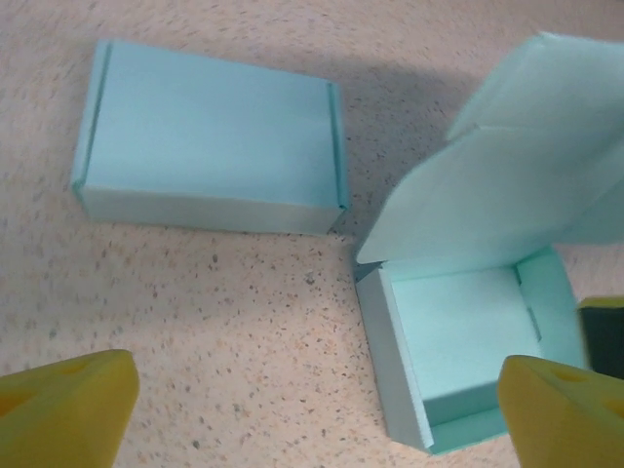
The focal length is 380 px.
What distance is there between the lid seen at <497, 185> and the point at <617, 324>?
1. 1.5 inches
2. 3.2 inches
2.
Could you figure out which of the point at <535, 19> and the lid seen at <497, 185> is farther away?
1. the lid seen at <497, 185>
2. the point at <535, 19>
2.
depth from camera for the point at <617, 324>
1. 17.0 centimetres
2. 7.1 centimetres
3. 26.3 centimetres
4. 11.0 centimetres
1.
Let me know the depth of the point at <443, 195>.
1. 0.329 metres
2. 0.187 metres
2.
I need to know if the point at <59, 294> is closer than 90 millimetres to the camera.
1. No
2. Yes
1.
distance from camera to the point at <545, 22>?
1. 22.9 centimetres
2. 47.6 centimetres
2.
